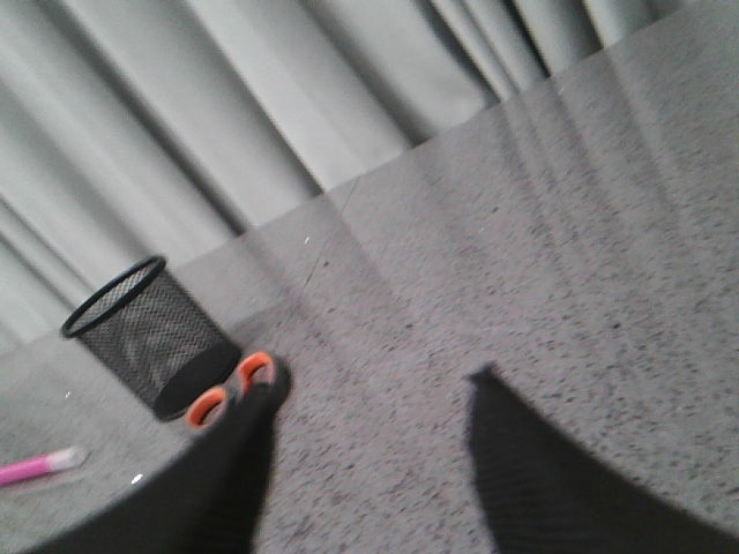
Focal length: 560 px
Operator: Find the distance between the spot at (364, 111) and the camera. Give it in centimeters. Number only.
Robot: 65.2
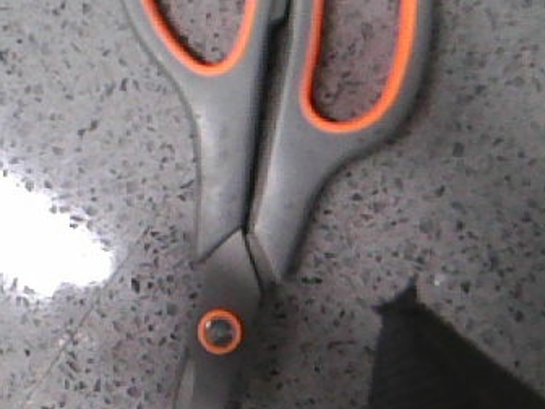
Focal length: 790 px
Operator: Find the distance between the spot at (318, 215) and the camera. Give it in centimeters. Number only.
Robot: 20.7
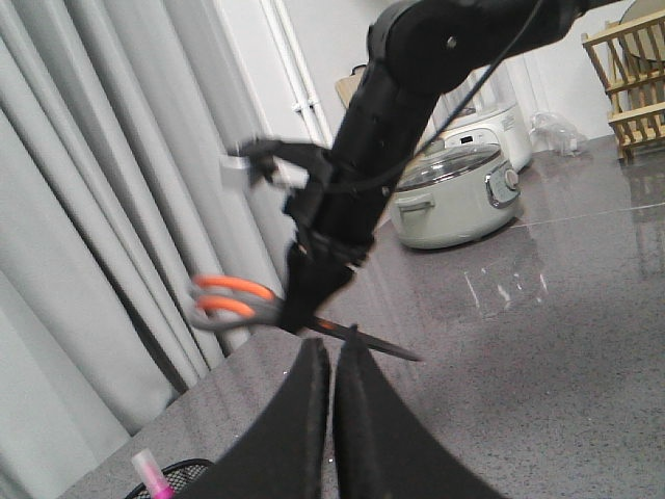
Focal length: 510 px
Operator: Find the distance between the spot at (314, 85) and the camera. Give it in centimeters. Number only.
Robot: 109.2
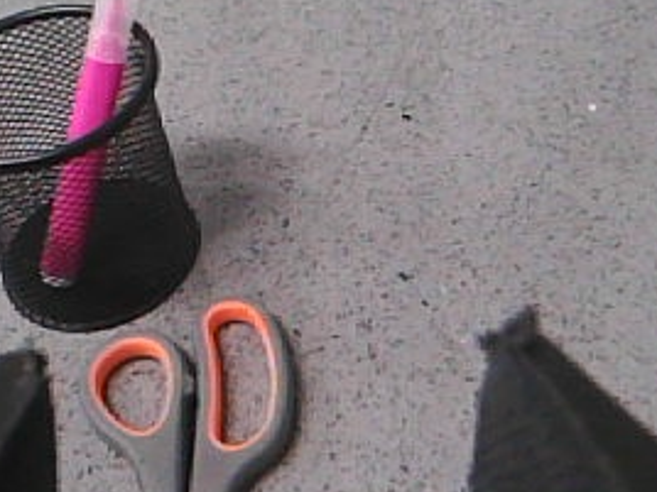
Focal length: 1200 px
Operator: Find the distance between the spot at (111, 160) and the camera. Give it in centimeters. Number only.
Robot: 42.3
